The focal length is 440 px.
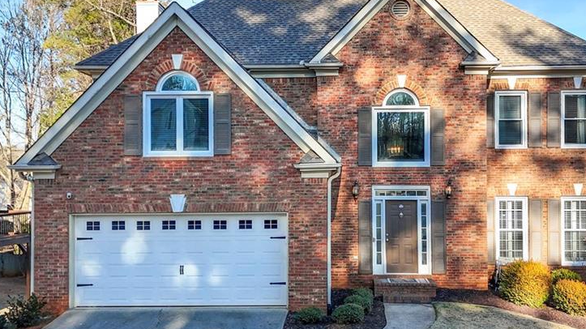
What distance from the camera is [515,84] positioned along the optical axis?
1203 centimetres

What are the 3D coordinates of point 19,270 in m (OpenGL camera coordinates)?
(-12.56, -4.82, -21.59)

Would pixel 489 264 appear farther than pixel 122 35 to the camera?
No

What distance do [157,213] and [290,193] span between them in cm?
284

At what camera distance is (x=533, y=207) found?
1212cm

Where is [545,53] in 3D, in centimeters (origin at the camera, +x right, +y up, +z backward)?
(737, 324, -1211)

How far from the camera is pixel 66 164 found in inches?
376

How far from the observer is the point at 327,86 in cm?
1159

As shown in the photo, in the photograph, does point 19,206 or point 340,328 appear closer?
point 340,328

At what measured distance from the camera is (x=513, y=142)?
12.2 metres

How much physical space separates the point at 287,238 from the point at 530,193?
743 cm

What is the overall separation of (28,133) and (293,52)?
63.8 ft

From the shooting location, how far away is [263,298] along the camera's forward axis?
9601mm

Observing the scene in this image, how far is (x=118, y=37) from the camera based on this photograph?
24535mm

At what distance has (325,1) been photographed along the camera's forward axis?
14760 millimetres

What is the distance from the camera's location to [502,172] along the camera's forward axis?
12199mm

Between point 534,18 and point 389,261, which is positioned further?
point 534,18

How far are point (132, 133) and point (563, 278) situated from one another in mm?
11107

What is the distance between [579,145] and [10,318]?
1436 centimetres

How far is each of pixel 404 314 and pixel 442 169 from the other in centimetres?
389

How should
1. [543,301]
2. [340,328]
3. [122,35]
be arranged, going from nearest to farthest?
[340,328]
[543,301]
[122,35]

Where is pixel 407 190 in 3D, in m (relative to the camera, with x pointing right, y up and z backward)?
(3.04, -0.67, -11.48)

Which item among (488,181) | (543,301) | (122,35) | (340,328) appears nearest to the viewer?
(340,328)
